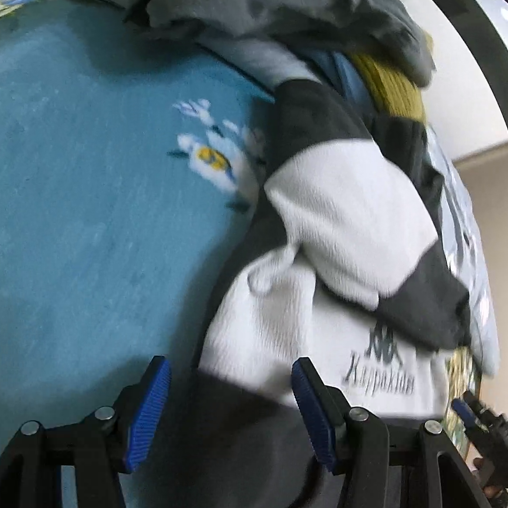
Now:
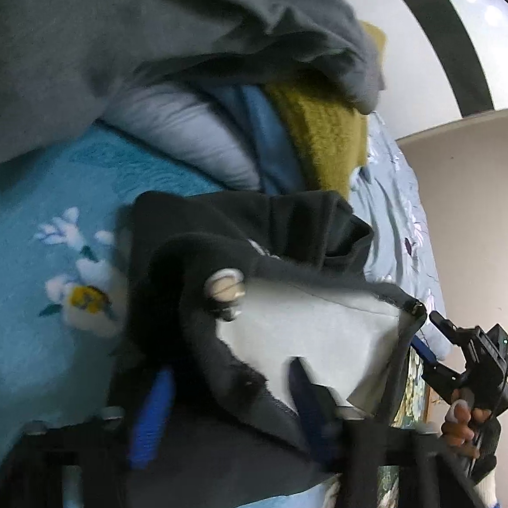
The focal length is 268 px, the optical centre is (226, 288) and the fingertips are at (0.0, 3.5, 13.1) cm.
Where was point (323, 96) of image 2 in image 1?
[390, 63]
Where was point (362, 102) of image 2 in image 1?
[419, 74]
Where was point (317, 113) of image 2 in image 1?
[388, 76]
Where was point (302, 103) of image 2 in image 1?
[377, 67]
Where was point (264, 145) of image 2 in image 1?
[350, 94]
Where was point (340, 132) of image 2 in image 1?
[406, 94]
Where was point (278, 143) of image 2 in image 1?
[361, 94]
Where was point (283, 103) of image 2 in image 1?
[362, 66]
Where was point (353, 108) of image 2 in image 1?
[412, 80]
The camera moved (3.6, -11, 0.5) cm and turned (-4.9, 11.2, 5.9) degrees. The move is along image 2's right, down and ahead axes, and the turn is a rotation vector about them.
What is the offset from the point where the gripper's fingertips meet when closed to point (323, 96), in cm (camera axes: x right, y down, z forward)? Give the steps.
Match in image 1: (390, 63)
Lens distortion: too large to triangulate
Estimated depth ≈ 17.8 cm
Right of the camera ≈ 8.4 cm
Down from the camera ≈ -16.7 cm
Offset = (right, down, depth) - fingertips = (8.4, -16.7, 17.8) - (0.0, 3.5, 13.1) = (8.4, -20.2, 4.7) cm
Between the fingers? no
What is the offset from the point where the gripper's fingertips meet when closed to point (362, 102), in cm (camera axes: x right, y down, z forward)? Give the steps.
Match in image 1: (419, 74)
Lens distortion: too large to triangulate
Estimated depth ≈ 17.8 cm
Right of the camera ≈ 12.5 cm
Down from the camera ≈ -17.1 cm
Offset = (right, down, depth) - fingertips = (12.5, -17.1, 17.8) - (0.0, 3.5, 13.1) = (12.5, -20.6, 4.7) cm
Between the fingers? no
